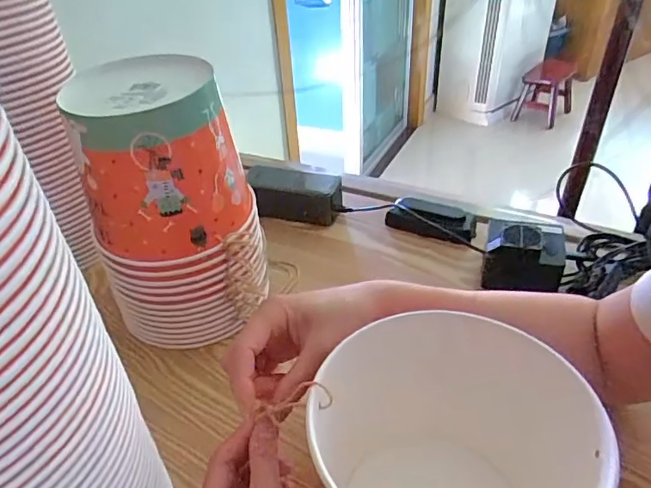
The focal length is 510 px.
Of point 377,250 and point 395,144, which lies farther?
point 395,144

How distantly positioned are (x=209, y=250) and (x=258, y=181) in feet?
0.746

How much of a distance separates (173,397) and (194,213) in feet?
0.564

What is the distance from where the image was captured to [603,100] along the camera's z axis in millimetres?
1096

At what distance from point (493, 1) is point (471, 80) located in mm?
376

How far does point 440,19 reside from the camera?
2.521m

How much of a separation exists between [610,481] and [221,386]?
0.319 m

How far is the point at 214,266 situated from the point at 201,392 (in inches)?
4.65

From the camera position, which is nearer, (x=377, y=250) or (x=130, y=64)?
(x=130, y=64)

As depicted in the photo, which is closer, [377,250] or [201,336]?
[201,336]

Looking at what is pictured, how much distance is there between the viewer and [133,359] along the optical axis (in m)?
0.494

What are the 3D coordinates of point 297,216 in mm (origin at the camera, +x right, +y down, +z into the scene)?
(-37, -35, 673)

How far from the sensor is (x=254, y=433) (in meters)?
0.331

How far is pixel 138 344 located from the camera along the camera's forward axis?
1.671 ft

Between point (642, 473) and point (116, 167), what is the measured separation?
469 mm

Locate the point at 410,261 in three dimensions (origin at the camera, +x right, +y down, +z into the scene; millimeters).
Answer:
(99, 21, 608)

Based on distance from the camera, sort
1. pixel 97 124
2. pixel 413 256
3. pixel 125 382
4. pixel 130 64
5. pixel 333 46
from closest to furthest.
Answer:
pixel 125 382, pixel 97 124, pixel 130 64, pixel 413 256, pixel 333 46

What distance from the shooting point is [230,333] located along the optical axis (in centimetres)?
51.4

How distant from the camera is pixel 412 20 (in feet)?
7.875

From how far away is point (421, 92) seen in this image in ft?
8.698

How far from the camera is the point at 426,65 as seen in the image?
2.628 meters

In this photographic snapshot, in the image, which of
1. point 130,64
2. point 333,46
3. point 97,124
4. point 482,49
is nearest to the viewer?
point 97,124

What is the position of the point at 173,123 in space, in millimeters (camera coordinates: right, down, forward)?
(-118, -92, 392)
